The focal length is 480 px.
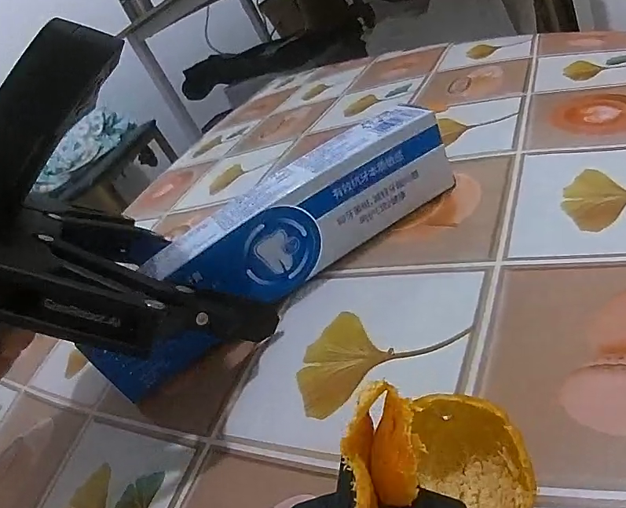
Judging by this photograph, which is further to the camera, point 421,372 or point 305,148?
point 305,148

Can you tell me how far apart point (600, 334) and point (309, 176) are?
14.4cm

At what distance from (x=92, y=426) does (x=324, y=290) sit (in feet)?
0.48

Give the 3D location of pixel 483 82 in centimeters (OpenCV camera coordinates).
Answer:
(13.7, -14.9, 37.8)

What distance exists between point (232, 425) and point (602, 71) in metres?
0.36

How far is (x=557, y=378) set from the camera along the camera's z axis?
0.452 feet

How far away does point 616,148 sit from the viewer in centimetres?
22.5

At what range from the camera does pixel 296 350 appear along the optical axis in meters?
0.21

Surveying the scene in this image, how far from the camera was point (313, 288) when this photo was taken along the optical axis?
0.782ft

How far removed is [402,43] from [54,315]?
4.467 ft

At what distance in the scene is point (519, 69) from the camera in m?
0.38

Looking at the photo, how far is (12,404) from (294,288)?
23.4 cm

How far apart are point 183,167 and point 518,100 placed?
1.186 ft

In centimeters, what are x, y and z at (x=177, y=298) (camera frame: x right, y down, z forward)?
(-5.3, 1.6, 18.5)

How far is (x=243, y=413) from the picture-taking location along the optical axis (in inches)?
7.50

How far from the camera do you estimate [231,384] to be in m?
0.21

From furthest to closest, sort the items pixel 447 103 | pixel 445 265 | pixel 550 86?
pixel 447 103 → pixel 550 86 → pixel 445 265

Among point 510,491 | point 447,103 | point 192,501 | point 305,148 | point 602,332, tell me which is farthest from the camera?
point 305,148

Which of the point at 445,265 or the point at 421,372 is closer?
the point at 421,372

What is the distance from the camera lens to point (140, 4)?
3.924 feet

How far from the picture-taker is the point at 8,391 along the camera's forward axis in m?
0.31

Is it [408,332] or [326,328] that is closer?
[408,332]

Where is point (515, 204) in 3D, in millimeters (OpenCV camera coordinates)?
(97, -27, 223)
